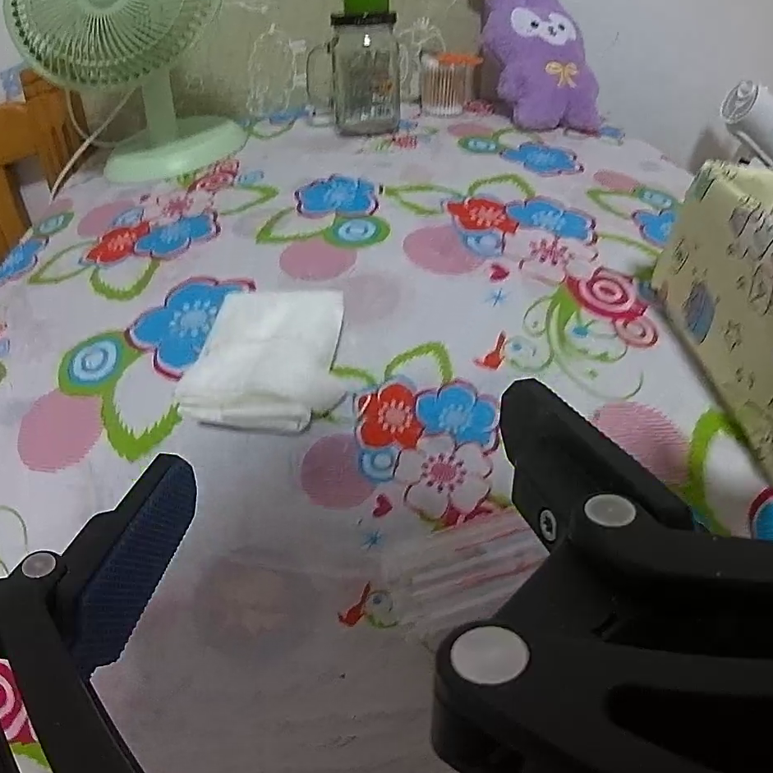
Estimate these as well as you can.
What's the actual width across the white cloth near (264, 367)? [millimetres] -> 68 mm
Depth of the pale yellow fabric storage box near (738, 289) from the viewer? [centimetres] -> 20.8 cm
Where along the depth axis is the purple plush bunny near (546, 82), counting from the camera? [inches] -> 21.1 in
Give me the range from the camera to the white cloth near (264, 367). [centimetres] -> 22.1 cm
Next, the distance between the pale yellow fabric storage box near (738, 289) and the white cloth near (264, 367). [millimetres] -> 231 mm
